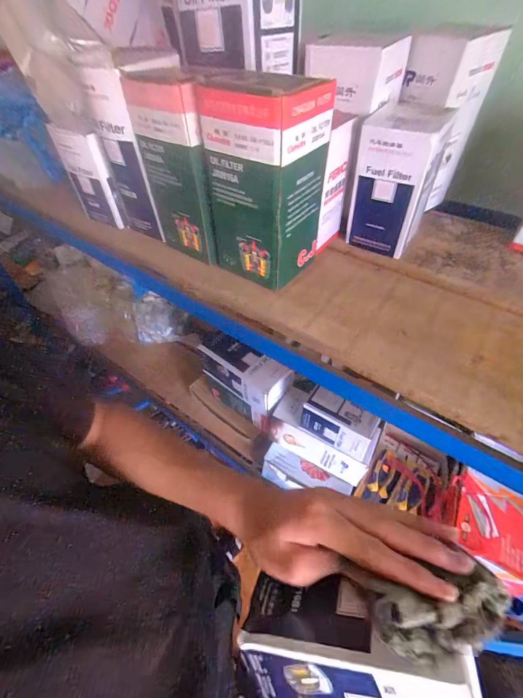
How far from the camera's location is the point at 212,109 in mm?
296

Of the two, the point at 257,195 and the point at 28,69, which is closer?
the point at 257,195

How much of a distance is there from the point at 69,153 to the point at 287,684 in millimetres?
652

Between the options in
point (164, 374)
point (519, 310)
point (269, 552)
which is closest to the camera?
point (269, 552)

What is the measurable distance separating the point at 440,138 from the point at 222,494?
1.487 feet

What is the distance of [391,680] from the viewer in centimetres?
19.2

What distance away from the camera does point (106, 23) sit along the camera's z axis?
0.534 meters

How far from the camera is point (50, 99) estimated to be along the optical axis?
20.46 inches

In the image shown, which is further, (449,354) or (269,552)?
(449,354)

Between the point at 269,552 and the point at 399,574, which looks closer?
the point at 399,574

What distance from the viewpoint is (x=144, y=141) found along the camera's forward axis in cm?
36.8

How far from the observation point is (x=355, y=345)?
1.119 feet

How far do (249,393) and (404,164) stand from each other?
485mm

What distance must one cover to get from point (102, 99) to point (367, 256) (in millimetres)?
386

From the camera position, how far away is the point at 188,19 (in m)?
0.368

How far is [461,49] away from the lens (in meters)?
0.365

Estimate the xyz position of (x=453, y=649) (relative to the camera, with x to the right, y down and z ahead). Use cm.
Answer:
(11.6, 18.2, 18.6)

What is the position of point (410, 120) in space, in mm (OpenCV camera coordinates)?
(177, -272, 366)

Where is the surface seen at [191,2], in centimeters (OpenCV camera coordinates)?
(-7.6, -37.9, 33.6)

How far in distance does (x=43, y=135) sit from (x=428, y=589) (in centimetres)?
88.7

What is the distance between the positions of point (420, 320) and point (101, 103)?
455 millimetres

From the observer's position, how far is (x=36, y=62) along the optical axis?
1.713 feet

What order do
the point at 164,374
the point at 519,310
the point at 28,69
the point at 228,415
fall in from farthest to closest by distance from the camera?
the point at 164,374, the point at 228,415, the point at 28,69, the point at 519,310
